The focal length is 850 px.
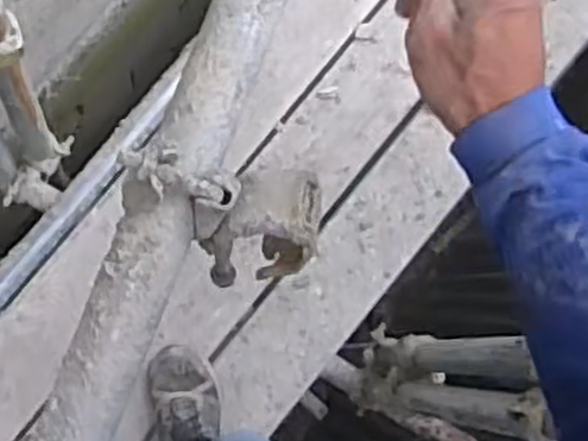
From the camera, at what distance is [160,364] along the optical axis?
1.354 meters

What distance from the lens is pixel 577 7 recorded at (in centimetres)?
159.5

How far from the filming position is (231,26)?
1.791 feet

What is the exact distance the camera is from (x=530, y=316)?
1.569ft

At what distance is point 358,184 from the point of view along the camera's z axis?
1472mm

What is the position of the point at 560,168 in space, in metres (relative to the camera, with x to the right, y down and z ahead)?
(0.130, -0.026, 0.450)

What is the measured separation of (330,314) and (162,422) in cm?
34.1

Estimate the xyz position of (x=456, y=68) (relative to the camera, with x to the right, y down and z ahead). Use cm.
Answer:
(8.1, -7.8, 45.3)

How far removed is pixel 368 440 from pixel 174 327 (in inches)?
44.95

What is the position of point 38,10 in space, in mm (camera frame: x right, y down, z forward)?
(-418, -345, 1349)

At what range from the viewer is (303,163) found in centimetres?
146.8

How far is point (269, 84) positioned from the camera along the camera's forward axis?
1.471m

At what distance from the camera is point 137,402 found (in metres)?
1.347

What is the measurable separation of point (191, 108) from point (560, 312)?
24.1 cm

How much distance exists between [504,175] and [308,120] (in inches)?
41.01

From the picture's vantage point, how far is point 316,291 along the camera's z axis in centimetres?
145.3
